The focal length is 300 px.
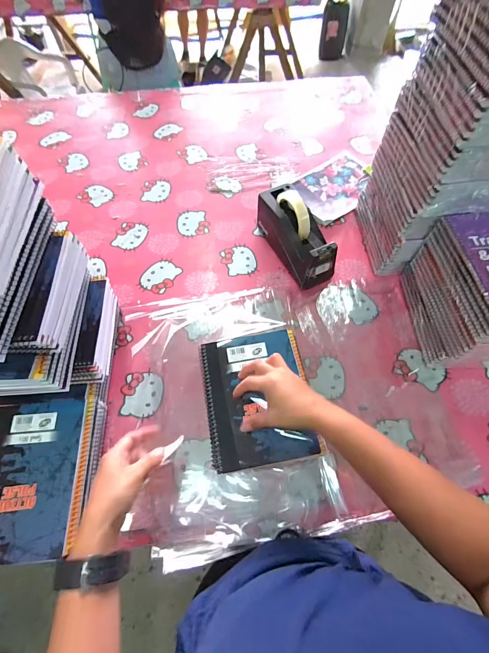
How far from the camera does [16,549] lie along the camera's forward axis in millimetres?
370

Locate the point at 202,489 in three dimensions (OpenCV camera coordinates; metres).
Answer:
(-0.063, 0.246, 0.455)

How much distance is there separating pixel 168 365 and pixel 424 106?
0.565m

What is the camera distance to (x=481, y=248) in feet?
1.448

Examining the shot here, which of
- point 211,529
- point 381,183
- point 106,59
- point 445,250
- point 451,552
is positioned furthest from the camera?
point 106,59

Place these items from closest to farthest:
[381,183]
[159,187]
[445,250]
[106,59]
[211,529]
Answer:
[211,529] → [445,250] → [381,183] → [159,187] → [106,59]

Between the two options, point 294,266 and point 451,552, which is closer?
point 451,552

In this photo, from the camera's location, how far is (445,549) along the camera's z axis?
11.53 inches

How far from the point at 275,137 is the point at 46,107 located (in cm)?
72.4

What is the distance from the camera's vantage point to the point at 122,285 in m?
0.625

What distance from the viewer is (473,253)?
0.440 m

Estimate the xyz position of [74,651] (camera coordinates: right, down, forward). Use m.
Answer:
(-0.145, 0.277, 0.257)

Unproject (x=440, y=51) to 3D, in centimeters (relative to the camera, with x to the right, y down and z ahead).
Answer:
(25.8, -36.2, 39.8)

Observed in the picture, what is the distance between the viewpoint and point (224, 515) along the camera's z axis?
1.431ft

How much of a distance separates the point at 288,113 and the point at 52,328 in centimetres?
93.2

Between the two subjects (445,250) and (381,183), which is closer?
(445,250)

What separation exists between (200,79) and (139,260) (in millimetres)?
1912

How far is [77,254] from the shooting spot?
0.411m

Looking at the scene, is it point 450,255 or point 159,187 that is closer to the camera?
point 450,255

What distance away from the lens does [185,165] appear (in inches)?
31.45

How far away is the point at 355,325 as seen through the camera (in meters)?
0.579

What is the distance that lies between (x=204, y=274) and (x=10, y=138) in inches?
30.65

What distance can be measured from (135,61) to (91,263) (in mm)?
1188
